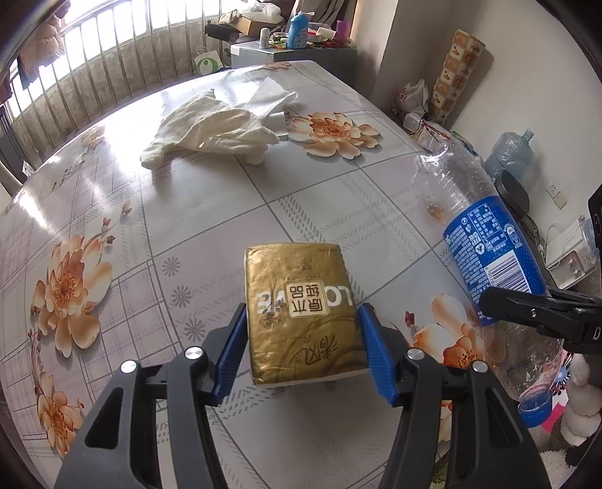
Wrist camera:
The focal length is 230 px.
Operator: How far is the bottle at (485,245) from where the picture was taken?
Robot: 0.117 meters
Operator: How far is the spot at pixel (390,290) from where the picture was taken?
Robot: 0.150 meters
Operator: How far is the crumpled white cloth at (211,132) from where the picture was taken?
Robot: 0.179 meters
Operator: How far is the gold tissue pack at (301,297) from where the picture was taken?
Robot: 0.105 meters
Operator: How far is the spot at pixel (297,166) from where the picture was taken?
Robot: 0.198 meters
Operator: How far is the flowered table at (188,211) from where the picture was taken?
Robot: 0.165 meters
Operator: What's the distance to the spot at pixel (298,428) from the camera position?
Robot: 0.103 meters
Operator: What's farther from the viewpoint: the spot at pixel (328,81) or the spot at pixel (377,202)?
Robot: the spot at pixel (328,81)
